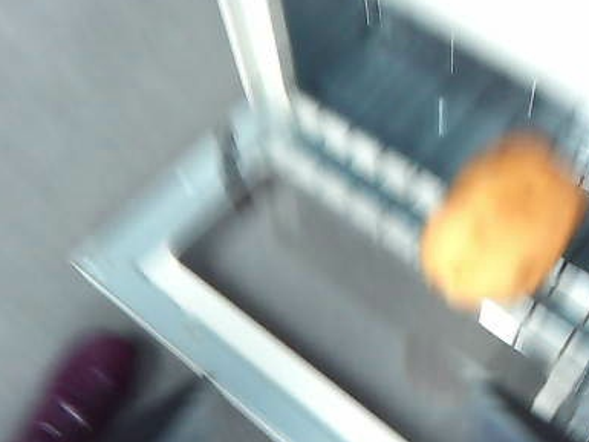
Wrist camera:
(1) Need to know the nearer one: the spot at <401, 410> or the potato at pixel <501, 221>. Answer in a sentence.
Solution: Comparing how far the spot at <401, 410> and the potato at pixel <501, 221> are from the camera, the nearer is the potato at pixel <501, 221>.
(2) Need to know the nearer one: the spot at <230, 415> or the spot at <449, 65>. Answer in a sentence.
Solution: Comparing how far the spot at <230, 415> and the spot at <449, 65> are from the camera, the nearer is the spot at <230, 415>.
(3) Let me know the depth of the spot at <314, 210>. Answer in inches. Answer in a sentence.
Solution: The image puts the spot at <314, 210> at a depth of 19.2 in.
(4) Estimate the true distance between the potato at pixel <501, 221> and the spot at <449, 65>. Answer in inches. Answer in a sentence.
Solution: Measured in 3D, the distance from the potato at pixel <501, 221> to the spot at <449, 65> is 8.5 in.
